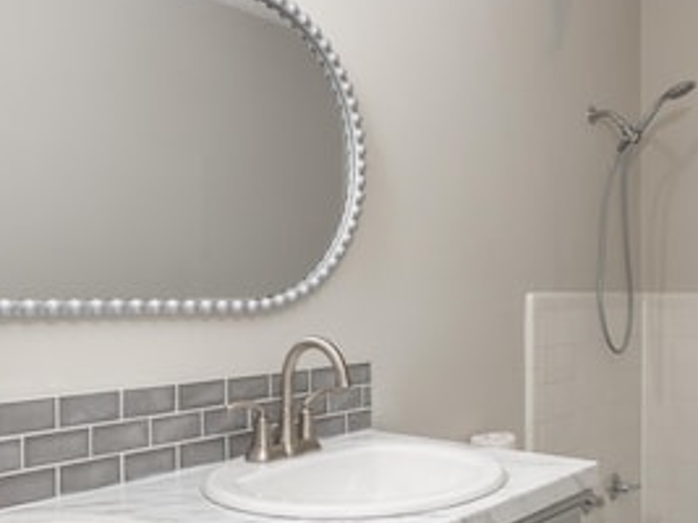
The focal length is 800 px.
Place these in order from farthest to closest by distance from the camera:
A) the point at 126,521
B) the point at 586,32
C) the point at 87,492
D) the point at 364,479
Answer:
the point at 586,32
the point at 364,479
the point at 87,492
the point at 126,521

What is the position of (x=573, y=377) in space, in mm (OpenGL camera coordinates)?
(681, -351, -2312)

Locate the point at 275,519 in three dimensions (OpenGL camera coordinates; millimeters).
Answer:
(-92, -343, -1066)

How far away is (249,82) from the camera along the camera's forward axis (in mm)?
1533

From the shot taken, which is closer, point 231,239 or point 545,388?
point 231,239

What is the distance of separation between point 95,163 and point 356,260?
22.0 inches

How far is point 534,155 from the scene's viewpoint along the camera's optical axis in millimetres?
2194

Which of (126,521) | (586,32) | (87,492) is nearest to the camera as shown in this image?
(126,521)

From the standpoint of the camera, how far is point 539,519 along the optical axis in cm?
119

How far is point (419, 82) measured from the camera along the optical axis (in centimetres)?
185

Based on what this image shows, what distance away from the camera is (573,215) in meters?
2.35

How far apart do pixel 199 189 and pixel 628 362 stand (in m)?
1.67

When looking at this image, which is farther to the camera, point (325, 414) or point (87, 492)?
point (325, 414)

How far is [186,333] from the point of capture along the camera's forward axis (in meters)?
1.41

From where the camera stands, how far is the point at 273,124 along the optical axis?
1.57 metres

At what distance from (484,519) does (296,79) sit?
3.03 feet

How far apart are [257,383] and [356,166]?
485 millimetres

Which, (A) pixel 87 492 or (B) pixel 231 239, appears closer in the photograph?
(A) pixel 87 492

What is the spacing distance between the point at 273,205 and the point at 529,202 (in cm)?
88

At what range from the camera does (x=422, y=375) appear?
5.99ft

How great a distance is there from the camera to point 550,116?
7.42ft

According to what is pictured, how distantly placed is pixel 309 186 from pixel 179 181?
10.7 inches

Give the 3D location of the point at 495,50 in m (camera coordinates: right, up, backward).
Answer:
(0.39, 0.54, -2.08)
